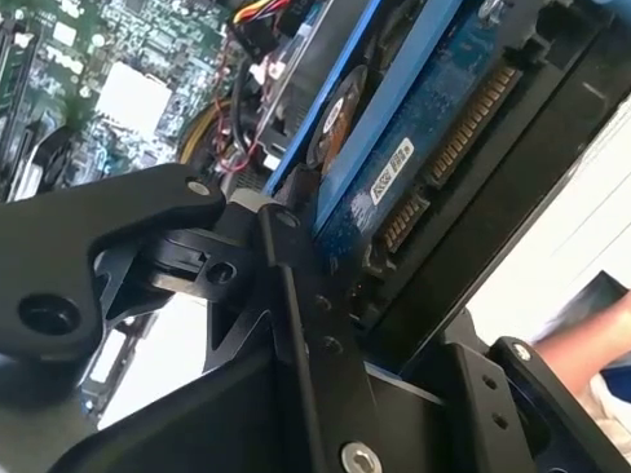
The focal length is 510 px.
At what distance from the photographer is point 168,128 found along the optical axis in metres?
0.403

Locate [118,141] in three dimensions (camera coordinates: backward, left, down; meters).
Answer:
(-0.409, 0.157, -0.076)

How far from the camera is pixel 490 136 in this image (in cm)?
9.5

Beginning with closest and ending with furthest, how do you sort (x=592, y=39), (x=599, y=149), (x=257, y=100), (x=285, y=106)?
1. (x=592, y=39)
2. (x=285, y=106)
3. (x=257, y=100)
4. (x=599, y=149)

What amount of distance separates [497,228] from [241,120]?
0.894 ft

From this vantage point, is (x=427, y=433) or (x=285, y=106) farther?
(x=285, y=106)

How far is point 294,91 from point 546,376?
19.1 centimetres

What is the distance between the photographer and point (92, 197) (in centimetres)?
9.1

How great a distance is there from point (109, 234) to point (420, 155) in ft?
0.207

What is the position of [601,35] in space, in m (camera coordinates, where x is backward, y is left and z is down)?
(-0.083, -0.048, -0.034)

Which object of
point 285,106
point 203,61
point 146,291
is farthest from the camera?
point 203,61

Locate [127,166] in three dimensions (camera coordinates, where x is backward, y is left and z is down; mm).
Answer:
(-421, 153, -58)

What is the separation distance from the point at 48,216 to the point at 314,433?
54 millimetres

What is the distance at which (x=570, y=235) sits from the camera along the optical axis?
46.6cm

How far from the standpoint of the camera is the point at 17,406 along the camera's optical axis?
0.212 feet

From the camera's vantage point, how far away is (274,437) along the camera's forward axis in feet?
0.235

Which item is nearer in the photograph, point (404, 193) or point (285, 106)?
point (404, 193)

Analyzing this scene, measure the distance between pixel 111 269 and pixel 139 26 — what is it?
32.5 cm

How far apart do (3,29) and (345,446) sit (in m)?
0.401

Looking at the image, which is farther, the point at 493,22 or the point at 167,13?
the point at 167,13

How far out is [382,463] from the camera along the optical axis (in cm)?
6.7

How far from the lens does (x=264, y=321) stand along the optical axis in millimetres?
93

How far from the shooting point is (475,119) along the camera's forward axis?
0.097 meters
